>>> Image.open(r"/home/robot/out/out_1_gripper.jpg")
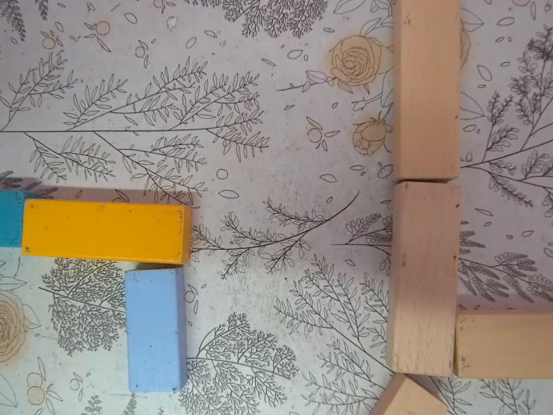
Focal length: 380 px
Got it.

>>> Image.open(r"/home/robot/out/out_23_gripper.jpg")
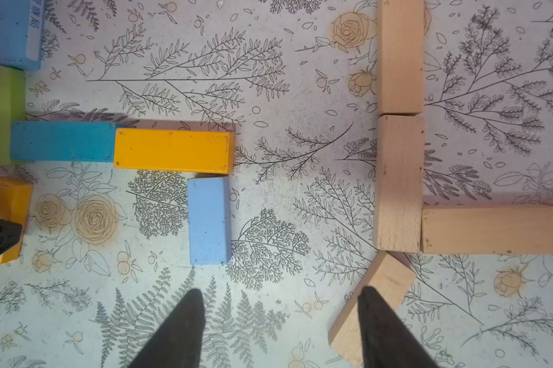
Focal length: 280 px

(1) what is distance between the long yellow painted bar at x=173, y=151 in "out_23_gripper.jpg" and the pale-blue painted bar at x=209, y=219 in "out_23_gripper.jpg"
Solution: 5.6 cm
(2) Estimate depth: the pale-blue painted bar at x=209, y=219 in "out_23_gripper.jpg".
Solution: 20.7 cm
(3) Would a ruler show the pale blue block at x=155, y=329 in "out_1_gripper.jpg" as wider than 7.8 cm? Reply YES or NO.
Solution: NO
